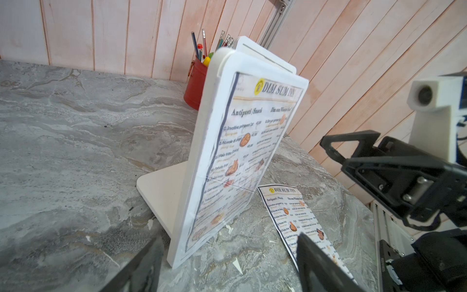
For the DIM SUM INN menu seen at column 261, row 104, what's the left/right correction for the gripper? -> Right by 0.028 meters.
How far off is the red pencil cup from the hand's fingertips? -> Roughly 0.416 meters.
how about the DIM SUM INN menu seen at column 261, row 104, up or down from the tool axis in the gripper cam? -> Up.
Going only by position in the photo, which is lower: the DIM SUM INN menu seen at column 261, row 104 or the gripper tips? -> The gripper tips.
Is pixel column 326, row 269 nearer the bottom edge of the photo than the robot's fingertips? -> Yes.
